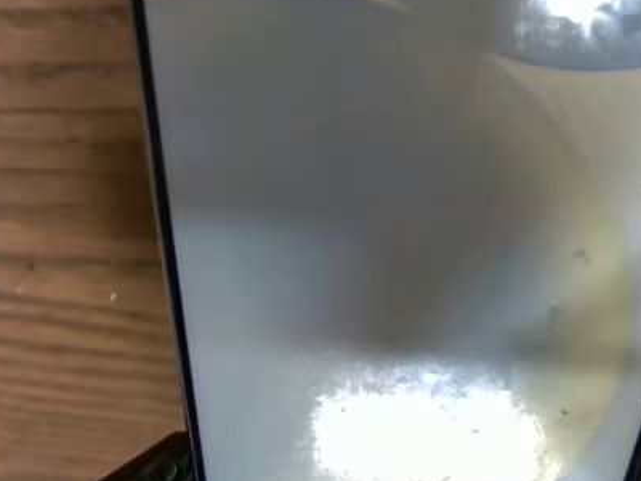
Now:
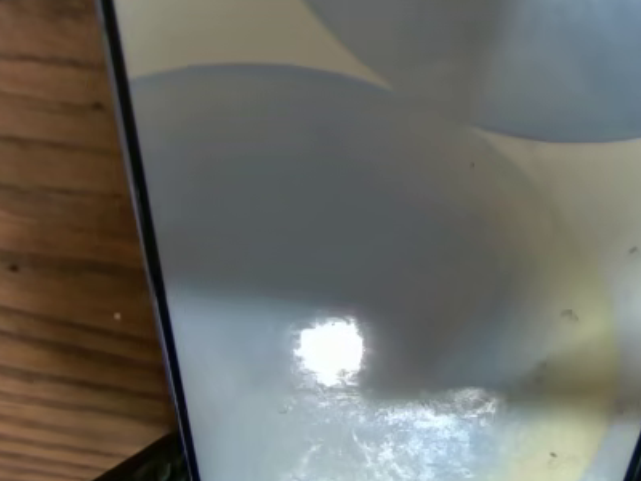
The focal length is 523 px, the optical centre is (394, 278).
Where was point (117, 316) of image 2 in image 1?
[114, 297]
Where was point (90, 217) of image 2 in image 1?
[82, 222]
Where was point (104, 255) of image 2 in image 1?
[98, 250]
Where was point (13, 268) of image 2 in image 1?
[31, 266]
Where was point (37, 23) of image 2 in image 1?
[23, 82]
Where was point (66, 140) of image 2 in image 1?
[56, 165]
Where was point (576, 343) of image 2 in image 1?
moved
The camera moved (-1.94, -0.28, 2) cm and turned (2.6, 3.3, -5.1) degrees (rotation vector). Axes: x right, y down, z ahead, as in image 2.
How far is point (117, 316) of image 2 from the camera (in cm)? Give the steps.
Same point in image 1: (114, 297)
Lens distortion: small
Corrected for the turn = (114, 297) rotated by (-2.6, -3.3, 5.1) degrees = (72, 295)
Shift in x = 72 − 117 = -45 px
Pixels from centre = 72 − 394 = -322 px
Depth = (focal length × move right − pixels from centre × move ahead) / shift = (523 × (-1.94) − (-322) × 2) / (-45) = (-1014.62 − (-644)) / (-45) = -370.62 / (-45) = 8.2 cm
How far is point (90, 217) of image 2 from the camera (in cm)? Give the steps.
Same point in image 1: (82, 222)
Lens distortion: small
Corrected for the turn = (82, 222) rotated by (-2.6, -3.3, 5.1) degrees = (47, 215)
Shift in x = 47 − 90 = -43 px
Pixels from centre = 47 − 394 = -347 px
Depth = (focal length × move right − pixels from centre × move ahead) / shift = (523 × (-1.94) − (-347) × 2) / (-43) = (-1014.62 − (-694)) / (-43) = -320.62 / (-43) = 7.5 cm
